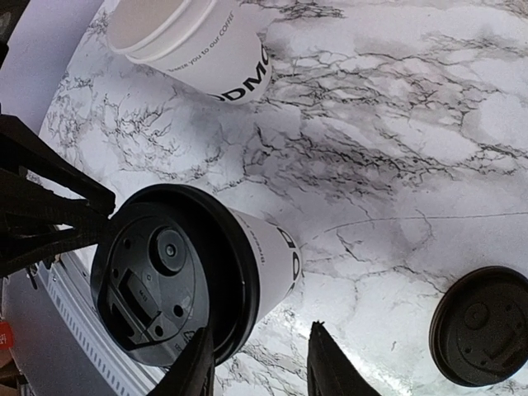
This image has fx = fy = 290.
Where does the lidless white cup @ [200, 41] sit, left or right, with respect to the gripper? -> Left
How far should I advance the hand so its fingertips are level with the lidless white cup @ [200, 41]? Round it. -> 12 cm
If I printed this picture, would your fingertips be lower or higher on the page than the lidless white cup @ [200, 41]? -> Lower
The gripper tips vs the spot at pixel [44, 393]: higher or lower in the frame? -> Higher
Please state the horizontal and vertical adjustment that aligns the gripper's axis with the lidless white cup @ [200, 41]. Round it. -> Left: 4 cm, up: 10 cm
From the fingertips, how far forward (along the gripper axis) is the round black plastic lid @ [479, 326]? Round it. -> 2 cm
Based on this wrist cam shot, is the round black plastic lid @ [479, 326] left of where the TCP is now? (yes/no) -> No
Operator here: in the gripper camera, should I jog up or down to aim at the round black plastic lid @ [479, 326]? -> Down
